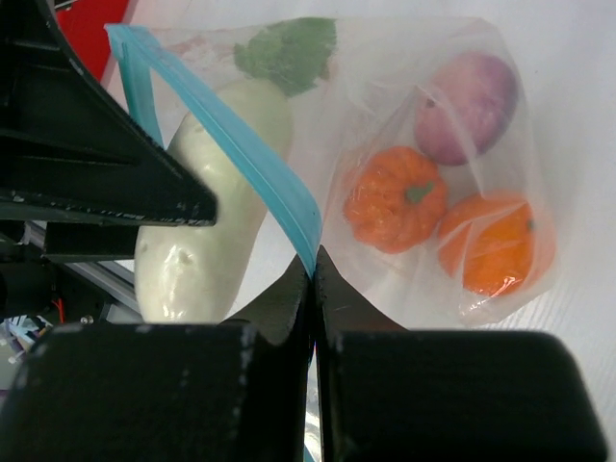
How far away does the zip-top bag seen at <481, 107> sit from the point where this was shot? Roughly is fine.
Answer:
approx. 0.29 m
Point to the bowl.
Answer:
I can't find the bowl in this picture.
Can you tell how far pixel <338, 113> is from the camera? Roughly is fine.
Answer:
approx. 0.35 m
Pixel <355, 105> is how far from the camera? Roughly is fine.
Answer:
approx. 0.35 m
